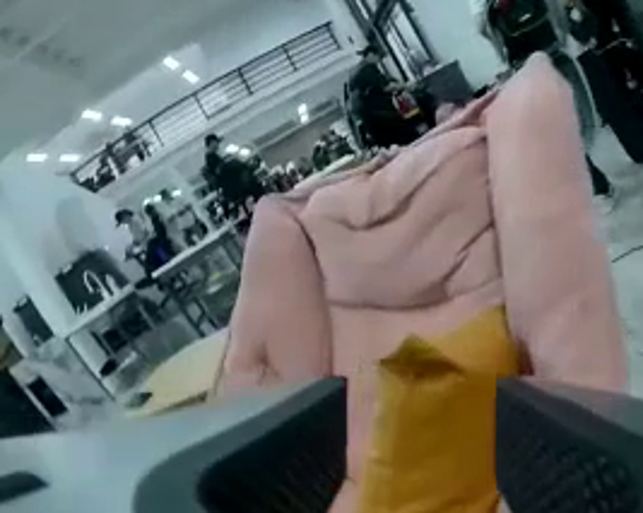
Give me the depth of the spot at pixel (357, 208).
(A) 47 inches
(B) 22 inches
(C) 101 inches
(B)
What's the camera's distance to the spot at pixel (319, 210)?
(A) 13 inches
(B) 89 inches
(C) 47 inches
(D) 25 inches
(D)
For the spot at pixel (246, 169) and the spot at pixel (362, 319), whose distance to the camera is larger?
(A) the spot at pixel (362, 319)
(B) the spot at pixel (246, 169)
(B)
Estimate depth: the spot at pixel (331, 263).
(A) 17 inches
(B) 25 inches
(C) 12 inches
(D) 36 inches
(B)
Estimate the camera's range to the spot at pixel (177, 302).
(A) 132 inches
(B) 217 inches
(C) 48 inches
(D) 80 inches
(A)
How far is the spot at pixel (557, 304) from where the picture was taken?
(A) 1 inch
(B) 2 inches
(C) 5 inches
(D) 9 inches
(D)
